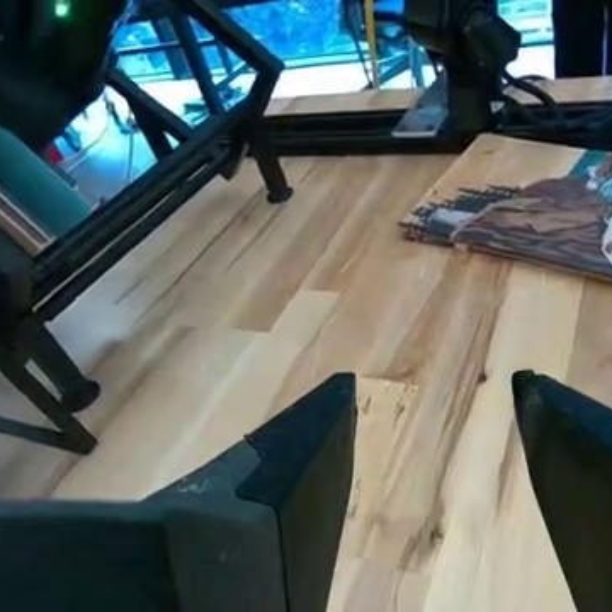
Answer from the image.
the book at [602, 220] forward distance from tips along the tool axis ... 32.8 centimeters
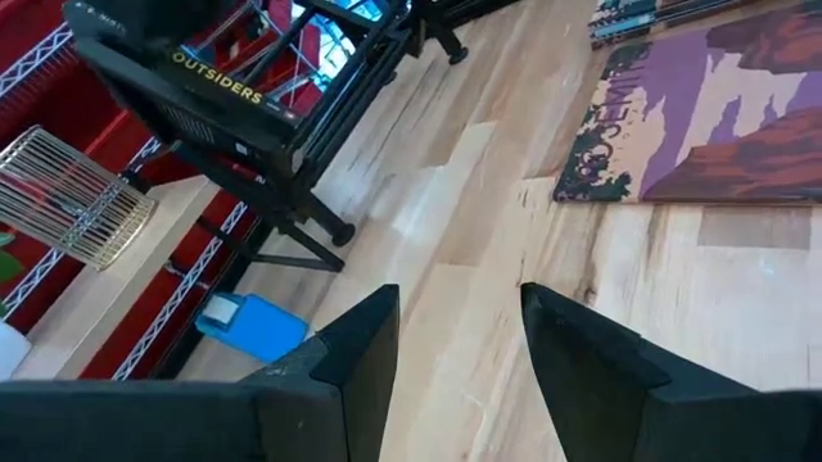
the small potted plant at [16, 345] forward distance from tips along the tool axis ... 20.1 centimeters
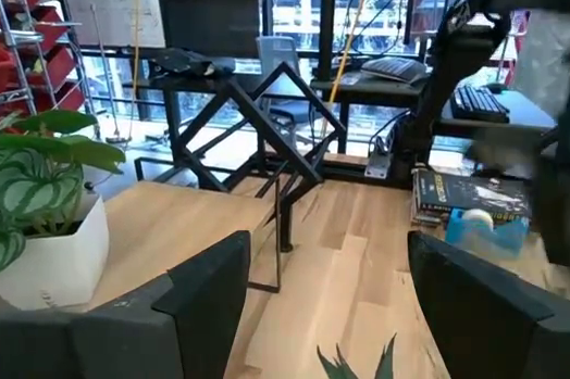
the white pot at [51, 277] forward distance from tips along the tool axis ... 15.2 centimeters
